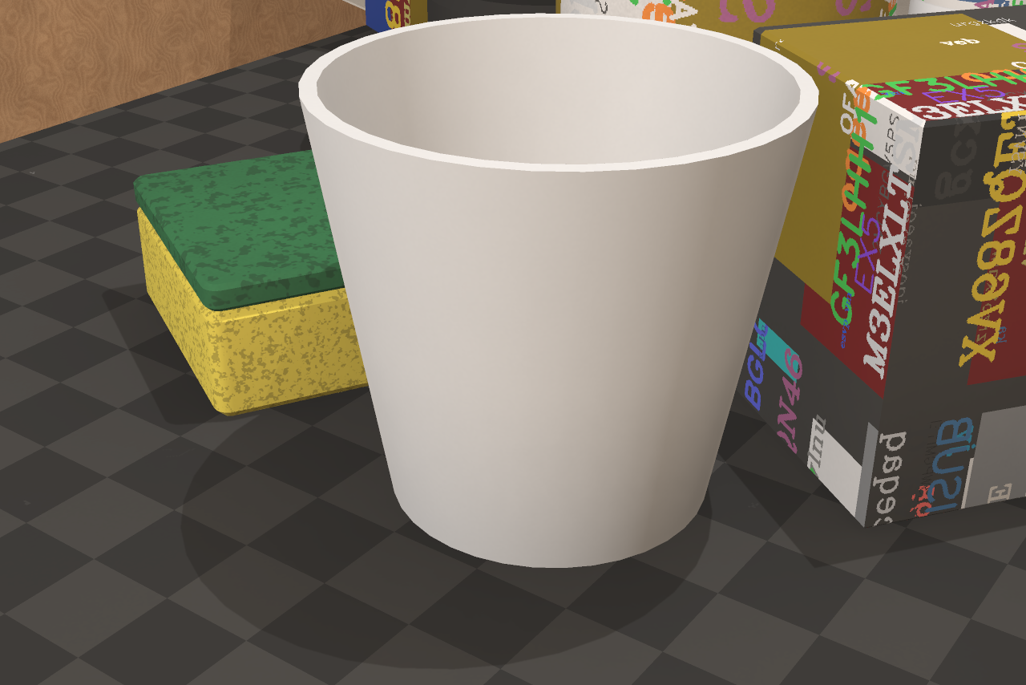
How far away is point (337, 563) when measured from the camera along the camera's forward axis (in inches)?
9.84

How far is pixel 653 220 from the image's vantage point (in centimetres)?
20.8

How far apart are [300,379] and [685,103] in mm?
98

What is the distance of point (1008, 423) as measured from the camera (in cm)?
25.7

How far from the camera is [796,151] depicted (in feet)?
0.733

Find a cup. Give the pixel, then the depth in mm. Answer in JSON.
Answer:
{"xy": [551, 278], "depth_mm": 212}

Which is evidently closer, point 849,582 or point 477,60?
point 849,582

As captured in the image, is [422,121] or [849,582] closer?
[849,582]

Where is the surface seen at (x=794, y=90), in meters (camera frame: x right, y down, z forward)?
(0.048, -0.043, 0.239)

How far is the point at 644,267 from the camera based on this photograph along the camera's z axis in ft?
0.698

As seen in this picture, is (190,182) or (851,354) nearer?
(851,354)

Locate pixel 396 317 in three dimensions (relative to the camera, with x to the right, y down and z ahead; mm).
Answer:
(-19, -4, 229)

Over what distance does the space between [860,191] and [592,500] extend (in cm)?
7.1

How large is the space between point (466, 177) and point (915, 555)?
0.112 meters

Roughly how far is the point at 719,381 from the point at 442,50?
8.5cm

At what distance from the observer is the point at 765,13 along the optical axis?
0.327m

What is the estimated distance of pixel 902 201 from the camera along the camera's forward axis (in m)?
0.231

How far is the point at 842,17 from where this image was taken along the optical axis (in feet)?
1.096
